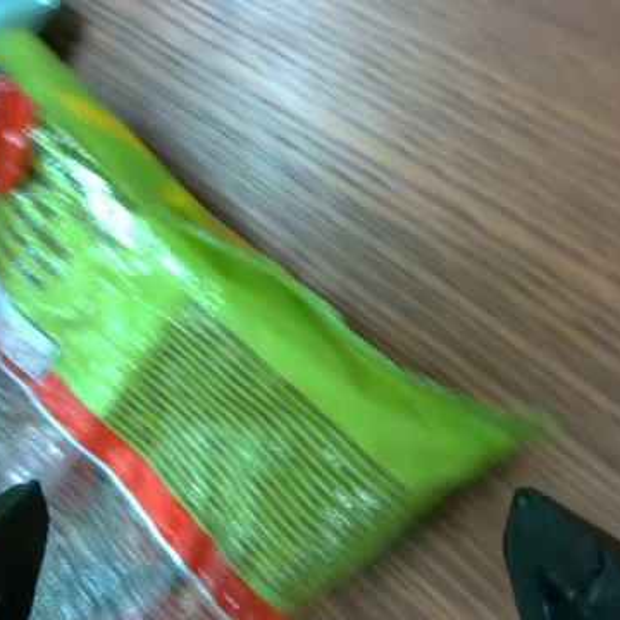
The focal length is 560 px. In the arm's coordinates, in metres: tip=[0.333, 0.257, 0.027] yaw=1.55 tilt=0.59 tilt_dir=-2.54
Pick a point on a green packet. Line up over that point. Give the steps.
Green packet: pixel (148, 378)
Where the gripper would land: (303, 490)
Offset right in the image ≈ -0.034 m
Offset up in the image ≈ 0.021 m
Image right, in the arm's axes = (cos(yaw), sin(yaw)) = (cos(1.55), sin(1.55)) = (0.021, 1.000)
Image up, in the arm's axes = (-sin(yaw), cos(yaw)) = (-1.000, 0.021)
Move = offset right × image right + offset up × image up = -0.034 × (0.021, 1.000) + 0.021 × (-1.000, 0.021) = (-0.022, -0.034) m
New position = tip + move = (0.333, 0.257) + (-0.022, -0.034) = (0.311, 0.223) m
Length of the move = √((-0.022)² + (-0.034)²) = 0.040 m
Already lined up (within 0.02 m)? 0.040 ≥ 0.02, so no
